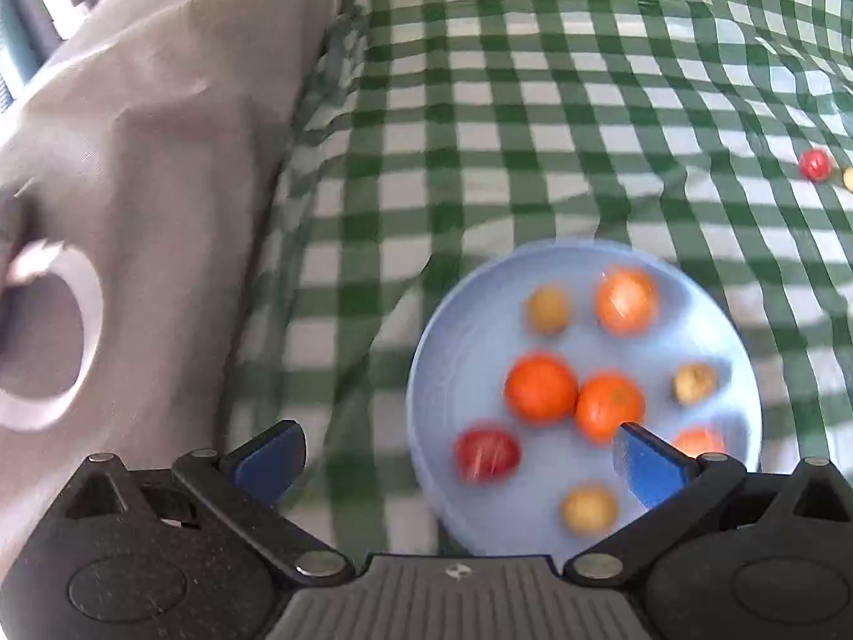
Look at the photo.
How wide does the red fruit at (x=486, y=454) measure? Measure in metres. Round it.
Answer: 0.03 metres
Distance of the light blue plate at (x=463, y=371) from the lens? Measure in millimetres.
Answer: 253 millimetres
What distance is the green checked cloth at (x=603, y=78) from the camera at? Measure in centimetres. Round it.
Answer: 40 centimetres
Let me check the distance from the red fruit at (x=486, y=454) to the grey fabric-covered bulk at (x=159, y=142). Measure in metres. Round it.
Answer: 0.22 metres
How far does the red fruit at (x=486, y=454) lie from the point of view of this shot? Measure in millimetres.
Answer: 217 millimetres
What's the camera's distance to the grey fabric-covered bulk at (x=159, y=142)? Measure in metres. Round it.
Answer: 0.19 metres
